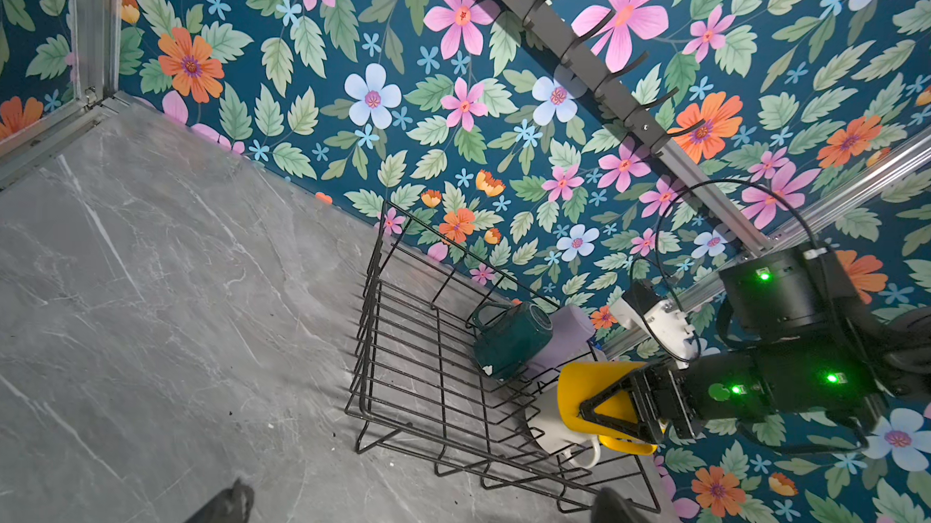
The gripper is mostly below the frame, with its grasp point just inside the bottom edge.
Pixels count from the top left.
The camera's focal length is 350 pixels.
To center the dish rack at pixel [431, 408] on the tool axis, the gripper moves 21 millimeters to the right and 252 millimeters down.
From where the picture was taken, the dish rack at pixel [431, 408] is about 497 millimeters away.
